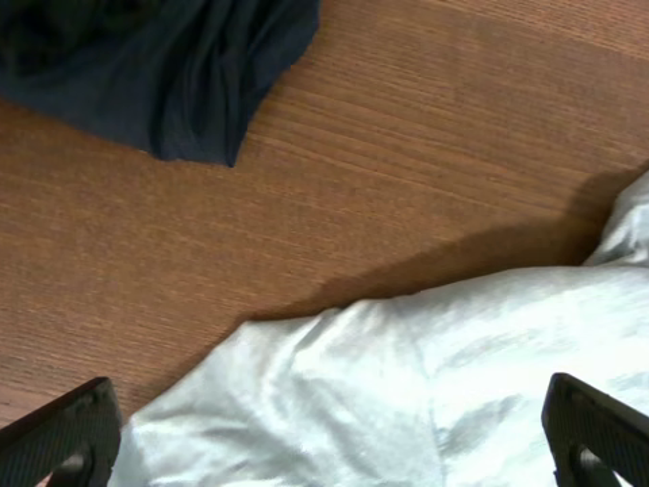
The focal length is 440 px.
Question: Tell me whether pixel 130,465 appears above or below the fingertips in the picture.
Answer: Pixel 130,465 appears below the fingertips in the picture.

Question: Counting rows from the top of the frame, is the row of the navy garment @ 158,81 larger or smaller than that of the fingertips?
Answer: The row number is smaller for the navy garment @ 158,81.

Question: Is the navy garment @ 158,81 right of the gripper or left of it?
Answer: For the navy garment @ 158,81, it's left.

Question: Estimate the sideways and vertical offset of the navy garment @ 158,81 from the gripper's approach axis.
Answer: You'd move 7.8 centimetres to the left and 5.1 centimetres up.

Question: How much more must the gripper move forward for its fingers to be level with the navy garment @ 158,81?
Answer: 13.7 centimetres or so.

